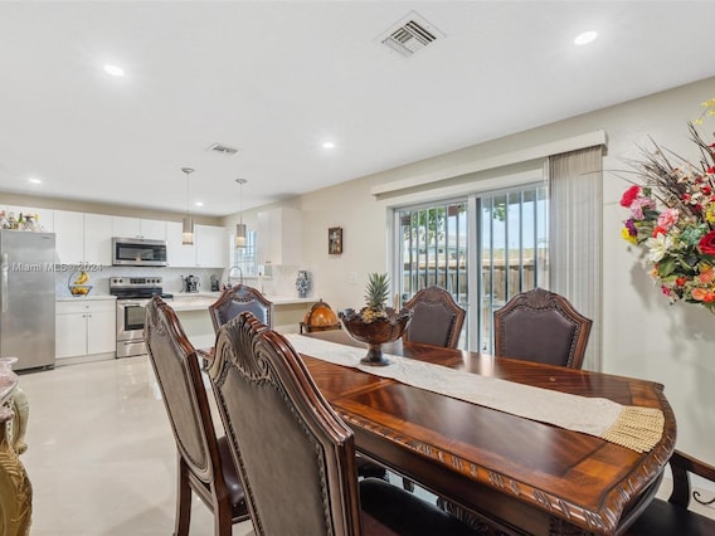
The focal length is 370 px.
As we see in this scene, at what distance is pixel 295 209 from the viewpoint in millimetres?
5142

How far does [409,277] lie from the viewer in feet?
13.2

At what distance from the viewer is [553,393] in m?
1.35

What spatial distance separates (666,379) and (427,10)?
253cm

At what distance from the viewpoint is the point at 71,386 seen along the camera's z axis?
3.90 meters

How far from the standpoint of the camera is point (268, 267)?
5.78 metres

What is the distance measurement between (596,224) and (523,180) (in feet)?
2.15

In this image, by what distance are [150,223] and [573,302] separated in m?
5.94

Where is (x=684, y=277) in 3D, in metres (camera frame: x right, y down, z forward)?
(1.62, 0.05, 1.90)

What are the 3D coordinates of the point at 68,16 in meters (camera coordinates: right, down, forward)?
(-1.29, -1.12, 1.60)

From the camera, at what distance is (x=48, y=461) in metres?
2.38

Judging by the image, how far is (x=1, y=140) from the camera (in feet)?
9.84

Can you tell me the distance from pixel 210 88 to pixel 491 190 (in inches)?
92.7

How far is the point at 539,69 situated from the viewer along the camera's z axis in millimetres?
2112

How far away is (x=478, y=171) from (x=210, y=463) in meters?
2.96

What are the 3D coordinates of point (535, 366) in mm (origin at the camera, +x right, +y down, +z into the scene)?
(822, 458, 1746)

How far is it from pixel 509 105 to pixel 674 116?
0.95m

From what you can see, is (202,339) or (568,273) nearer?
(568,273)

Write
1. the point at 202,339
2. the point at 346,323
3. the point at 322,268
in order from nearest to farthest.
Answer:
the point at 346,323
the point at 202,339
the point at 322,268

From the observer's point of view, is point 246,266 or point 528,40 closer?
point 528,40

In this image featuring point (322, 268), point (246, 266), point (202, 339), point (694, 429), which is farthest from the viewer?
point (246, 266)

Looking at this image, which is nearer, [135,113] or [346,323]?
[346,323]

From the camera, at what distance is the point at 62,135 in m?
2.91
